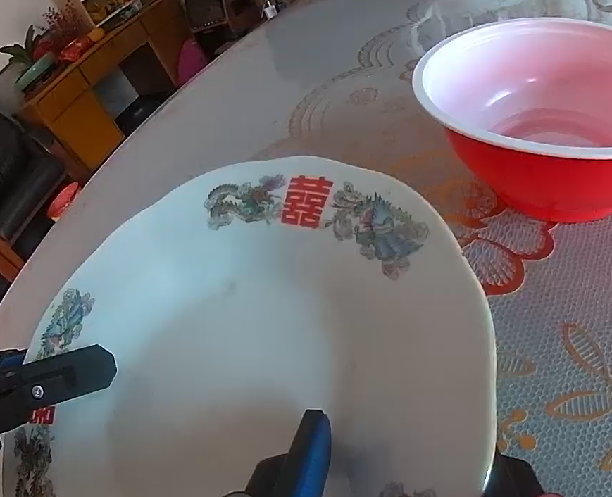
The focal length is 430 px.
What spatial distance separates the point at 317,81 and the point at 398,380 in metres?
0.258

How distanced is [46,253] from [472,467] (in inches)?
14.39

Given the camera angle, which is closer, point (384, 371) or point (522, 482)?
point (522, 482)

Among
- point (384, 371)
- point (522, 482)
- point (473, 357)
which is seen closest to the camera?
point (522, 482)

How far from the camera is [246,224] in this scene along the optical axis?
0.616 ft

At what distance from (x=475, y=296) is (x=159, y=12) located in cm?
300.8

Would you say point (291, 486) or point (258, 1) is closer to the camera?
point (291, 486)

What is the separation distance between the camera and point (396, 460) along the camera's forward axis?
0.098 m

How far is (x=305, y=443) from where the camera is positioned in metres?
0.096

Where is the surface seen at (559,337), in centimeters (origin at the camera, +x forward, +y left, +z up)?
(12.4, -8.3, -2.8)

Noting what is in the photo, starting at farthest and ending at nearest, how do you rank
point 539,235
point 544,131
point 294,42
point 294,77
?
point 294,42 → point 294,77 → point 544,131 → point 539,235

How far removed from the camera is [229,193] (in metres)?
0.192

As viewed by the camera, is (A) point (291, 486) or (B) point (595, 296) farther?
(B) point (595, 296)

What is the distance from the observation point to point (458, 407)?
9.1 cm

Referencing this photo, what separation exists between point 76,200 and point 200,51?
97.20 inches

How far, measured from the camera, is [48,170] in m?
2.113

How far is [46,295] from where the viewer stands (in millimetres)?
283

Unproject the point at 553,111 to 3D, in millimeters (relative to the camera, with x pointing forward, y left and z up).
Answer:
(184, -118, 73)

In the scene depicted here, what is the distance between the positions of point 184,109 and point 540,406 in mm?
377

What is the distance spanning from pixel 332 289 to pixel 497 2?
33.8 centimetres

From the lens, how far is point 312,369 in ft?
0.473

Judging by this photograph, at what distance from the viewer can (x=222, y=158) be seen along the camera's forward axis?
0.286 meters

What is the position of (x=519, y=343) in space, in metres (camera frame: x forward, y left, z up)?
(0.129, -0.070, -0.031)
